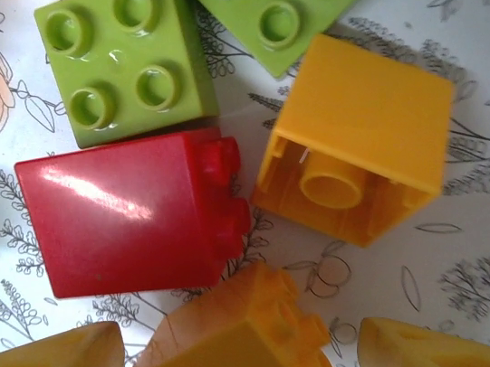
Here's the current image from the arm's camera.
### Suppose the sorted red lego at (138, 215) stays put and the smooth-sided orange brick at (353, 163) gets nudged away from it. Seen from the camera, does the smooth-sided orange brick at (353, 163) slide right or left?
right

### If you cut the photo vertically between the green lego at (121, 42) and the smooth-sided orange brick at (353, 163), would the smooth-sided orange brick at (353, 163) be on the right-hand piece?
yes

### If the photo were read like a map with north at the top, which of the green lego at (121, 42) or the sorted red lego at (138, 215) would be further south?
the sorted red lego

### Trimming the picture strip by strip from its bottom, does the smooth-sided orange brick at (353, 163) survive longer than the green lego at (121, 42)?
no

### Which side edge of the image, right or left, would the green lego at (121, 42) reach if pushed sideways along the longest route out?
right

